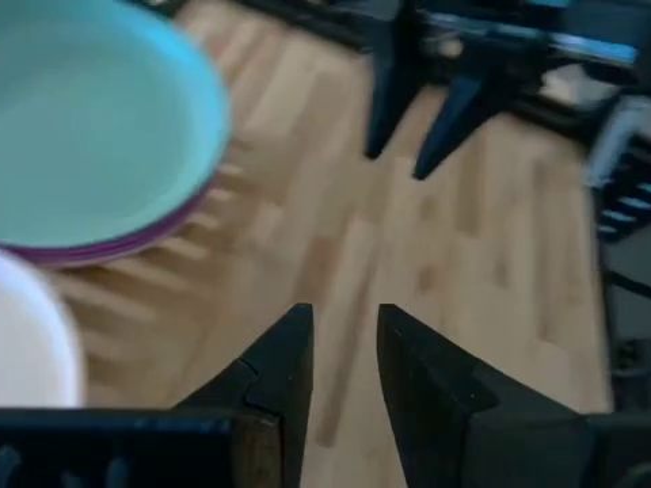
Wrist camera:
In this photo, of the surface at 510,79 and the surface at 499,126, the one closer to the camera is the surface at 510,79.
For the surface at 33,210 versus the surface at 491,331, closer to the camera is the surface at 33,210.
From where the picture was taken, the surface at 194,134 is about 30.9 centimeters away.
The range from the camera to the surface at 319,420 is 42.9 centimeters.
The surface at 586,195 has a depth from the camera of 73.1 centimeters.
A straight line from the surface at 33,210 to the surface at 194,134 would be 11.4 centimeters long.
